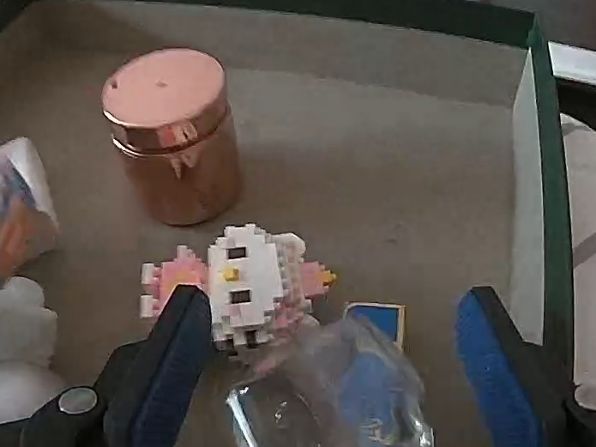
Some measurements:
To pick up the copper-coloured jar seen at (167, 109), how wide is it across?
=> 42 millimetres
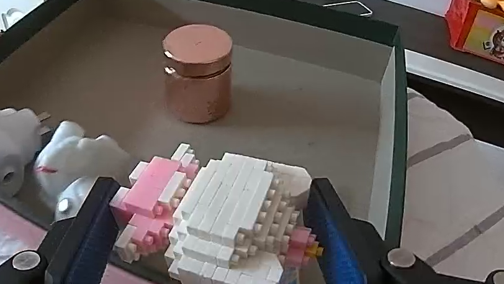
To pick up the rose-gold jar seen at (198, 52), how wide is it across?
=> 42 millimetres
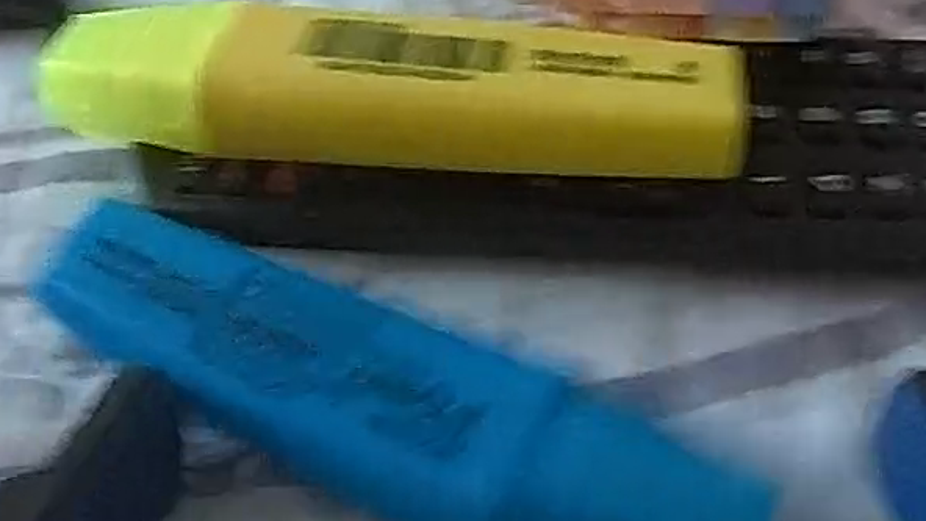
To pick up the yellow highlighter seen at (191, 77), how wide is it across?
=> 21 millimetres
